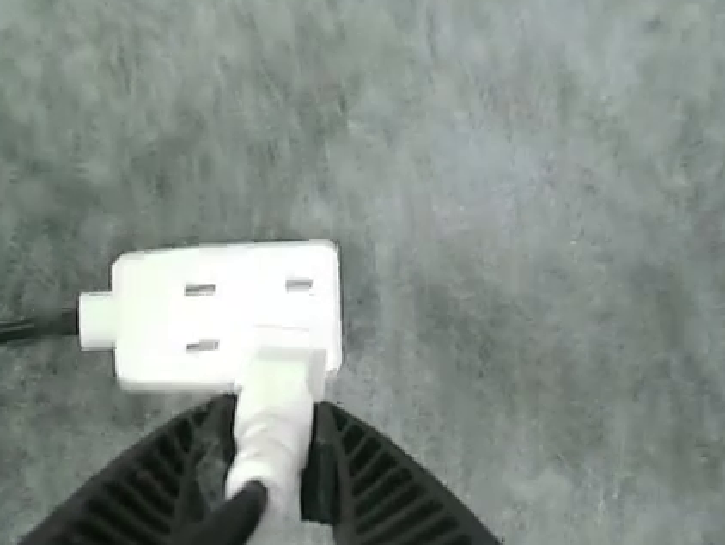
The range from the camera to the white outlet block @ (220, 313) is 16 cm.
The actual distance between the surface at (315, 232) and the white two-prong plug @ (277, 399) is close to 7 cm.
The surface at (559, 442) appears at a camera distance of 19 cm.
The depth at the white two-prong plug @ (277, 399) is 13 cm.
Weighing the surface at (316, 497) against the surface at (244, 102) for camera distance, the nearer is the surface at (316, 497).
From the lens, the surface at (665, 131) is about 19 cm away.
The surface at (535, 263) lies at roughly 19 cm from the camera.
